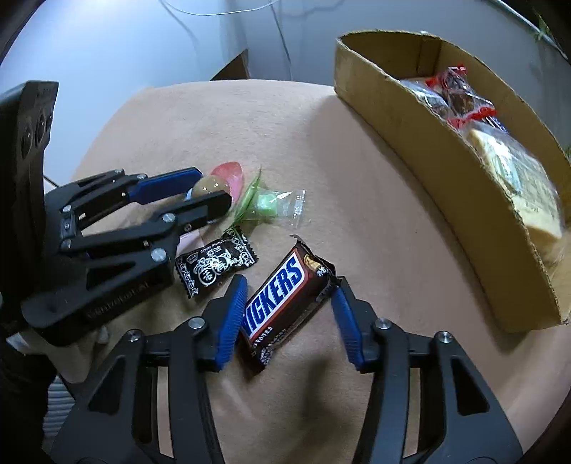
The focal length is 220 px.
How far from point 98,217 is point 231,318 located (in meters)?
0.120

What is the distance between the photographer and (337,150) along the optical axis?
6.14 inches

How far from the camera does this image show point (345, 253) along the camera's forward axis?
12.8 cm

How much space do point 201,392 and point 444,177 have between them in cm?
15.0

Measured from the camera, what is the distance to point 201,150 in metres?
0.176

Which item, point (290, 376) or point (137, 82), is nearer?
point (290, 376)

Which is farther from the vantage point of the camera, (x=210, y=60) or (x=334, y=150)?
(x=210, y=60)

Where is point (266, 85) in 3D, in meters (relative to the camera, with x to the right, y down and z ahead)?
(-0.022, -0.150, 0.200)

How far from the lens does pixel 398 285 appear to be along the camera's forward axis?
0.116 metres

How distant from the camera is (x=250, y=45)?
0.502 m

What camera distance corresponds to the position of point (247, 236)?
0.141m

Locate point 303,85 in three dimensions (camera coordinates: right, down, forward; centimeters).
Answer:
(1.7, -14.4, 19.3)

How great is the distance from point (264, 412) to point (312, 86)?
0.274 m

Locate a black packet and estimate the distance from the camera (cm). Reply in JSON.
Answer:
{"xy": [213, 264], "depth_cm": 12.4}

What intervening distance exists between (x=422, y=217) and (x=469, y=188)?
46 mm

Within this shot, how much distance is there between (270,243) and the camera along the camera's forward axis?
0.137 metres

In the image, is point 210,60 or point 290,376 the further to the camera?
point 210,60

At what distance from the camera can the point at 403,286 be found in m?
0.115
